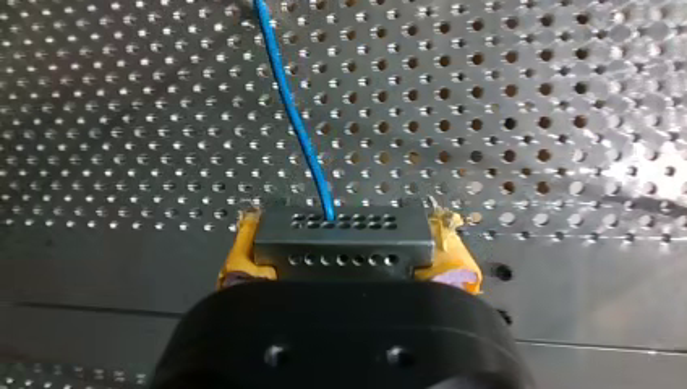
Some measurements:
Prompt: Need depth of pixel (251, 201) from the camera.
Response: About 13.9 inches

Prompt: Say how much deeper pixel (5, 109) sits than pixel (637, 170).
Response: About 3.1 inches

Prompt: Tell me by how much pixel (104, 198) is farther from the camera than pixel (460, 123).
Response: About 2.4 inches

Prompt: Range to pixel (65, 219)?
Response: About 15.4 inches

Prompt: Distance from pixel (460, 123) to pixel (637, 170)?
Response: About 4.4 inches

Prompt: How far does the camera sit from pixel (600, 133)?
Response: About 12.2 inches

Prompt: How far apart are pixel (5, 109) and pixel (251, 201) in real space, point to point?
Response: About 8.5 inches

